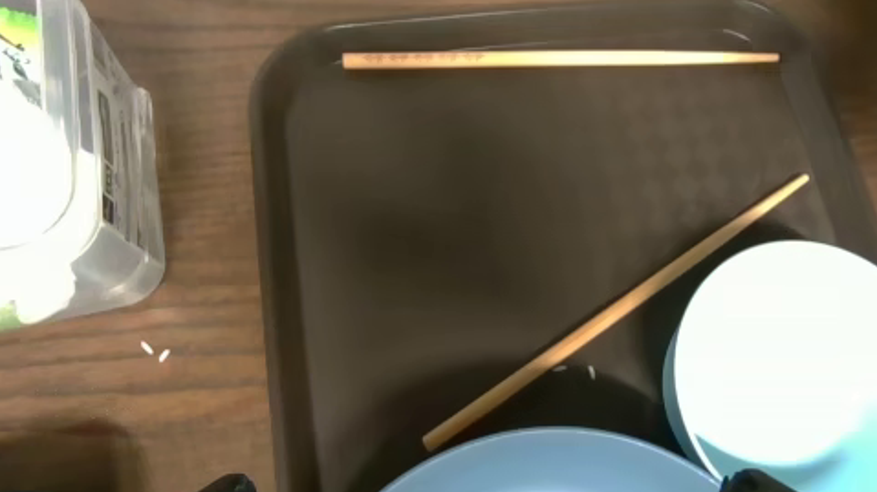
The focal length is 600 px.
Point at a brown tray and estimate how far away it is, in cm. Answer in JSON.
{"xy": [478, 194], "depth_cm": 29.7}
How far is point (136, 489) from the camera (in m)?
0.247
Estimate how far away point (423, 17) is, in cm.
32.4
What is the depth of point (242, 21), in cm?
31.3
